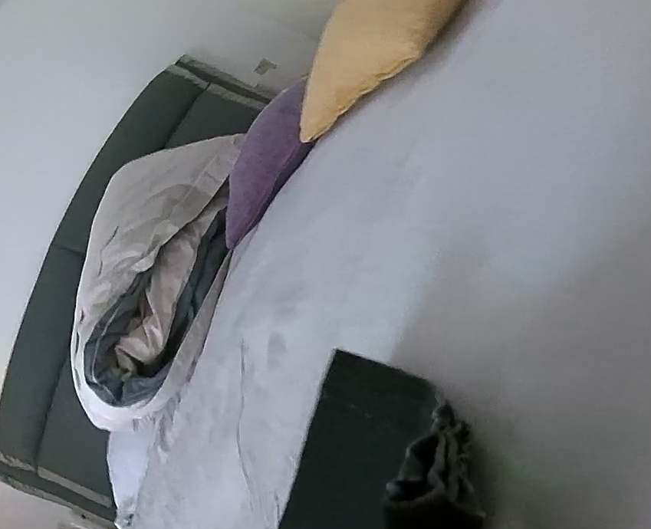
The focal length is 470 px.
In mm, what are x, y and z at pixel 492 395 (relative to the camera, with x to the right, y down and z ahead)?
(70, 54, 184)

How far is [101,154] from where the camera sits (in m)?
2.19

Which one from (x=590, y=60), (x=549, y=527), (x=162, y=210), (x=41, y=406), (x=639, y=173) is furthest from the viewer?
(x=41, y=406)

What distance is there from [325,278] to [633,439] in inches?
14.72

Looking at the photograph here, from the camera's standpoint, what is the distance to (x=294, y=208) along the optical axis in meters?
0.81

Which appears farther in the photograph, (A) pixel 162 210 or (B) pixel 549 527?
(A) pixel 162 210

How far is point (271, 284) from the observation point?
69.2cm

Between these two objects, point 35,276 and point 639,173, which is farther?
point 35,276

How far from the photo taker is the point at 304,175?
2.866ft

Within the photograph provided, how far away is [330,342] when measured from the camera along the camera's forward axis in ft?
1.24

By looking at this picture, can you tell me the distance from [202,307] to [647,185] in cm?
107.8

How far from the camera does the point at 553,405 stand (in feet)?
0.50

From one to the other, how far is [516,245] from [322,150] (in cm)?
67.2

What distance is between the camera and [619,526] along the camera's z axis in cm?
10.1

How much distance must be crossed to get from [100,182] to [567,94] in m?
2.31

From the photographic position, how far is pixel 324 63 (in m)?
0.76

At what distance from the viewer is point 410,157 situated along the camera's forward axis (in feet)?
1.45

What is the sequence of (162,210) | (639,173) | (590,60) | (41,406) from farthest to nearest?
(41,406) → (162,210) → (590,60) → (639,173)

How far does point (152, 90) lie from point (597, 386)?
2665 mm

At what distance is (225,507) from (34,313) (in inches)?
79.09

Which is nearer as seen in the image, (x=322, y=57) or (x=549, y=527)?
(x=549, y=527)

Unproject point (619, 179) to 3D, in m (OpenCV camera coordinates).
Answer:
(0.130, -0.047, 0.185)

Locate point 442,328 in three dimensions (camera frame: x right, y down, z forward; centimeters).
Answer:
(6.3, 3.4, 24.6)
